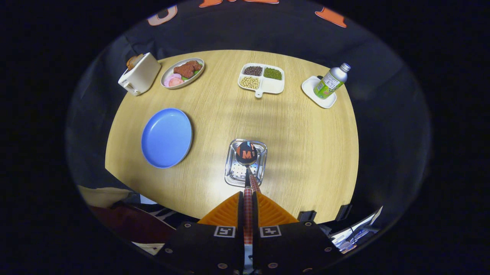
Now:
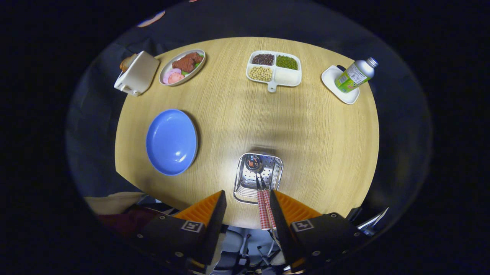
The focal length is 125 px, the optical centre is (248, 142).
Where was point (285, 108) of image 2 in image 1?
[269, 111]
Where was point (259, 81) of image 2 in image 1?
[248, 89]
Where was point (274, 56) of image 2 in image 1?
[262, 68]
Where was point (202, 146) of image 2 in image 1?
[195, 142]
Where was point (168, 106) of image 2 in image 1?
[167, 106]
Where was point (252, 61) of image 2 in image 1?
[244, 72]
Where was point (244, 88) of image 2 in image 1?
[235, 94]
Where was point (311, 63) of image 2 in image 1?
[294, 75]
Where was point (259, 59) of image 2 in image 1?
[249, 70]
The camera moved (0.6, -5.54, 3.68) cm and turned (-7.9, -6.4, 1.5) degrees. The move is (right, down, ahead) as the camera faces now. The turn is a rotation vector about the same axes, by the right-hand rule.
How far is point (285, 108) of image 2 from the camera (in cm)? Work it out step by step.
In image 1: (269, 111)
Lens distortion: too large to triangulate
Estimated depth: about 29.2 cm
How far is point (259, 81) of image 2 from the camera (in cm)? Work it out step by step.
In image 1: (248, 89)
Lens distortion: too large to triangulate
Estimated depth: about 29.2 cm
